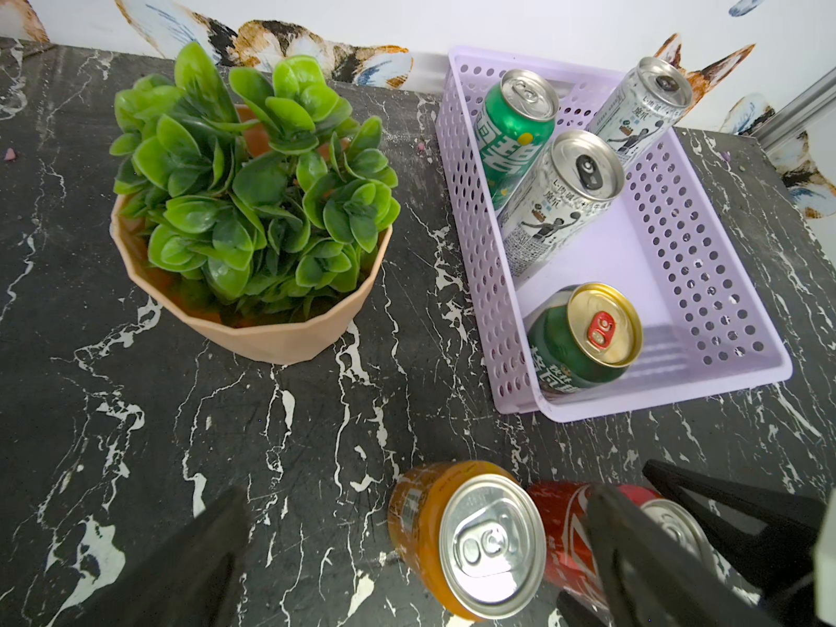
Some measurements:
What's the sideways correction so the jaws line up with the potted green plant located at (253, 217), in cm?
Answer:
left: 7.7 cm
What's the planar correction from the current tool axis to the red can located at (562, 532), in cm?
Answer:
right: 8.6 cm, then down: 12.6 cm
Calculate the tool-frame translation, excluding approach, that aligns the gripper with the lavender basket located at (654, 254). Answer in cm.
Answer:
right: 27.1 cm, then down: 4.7 cm
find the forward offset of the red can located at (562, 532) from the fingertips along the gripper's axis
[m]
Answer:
0.071 m
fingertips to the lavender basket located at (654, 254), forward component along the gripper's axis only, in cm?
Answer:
32.9 cm
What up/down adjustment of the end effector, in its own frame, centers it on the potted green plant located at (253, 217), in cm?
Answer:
up: 5.0 cm
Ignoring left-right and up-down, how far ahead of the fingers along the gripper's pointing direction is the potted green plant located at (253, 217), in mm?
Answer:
96 mm
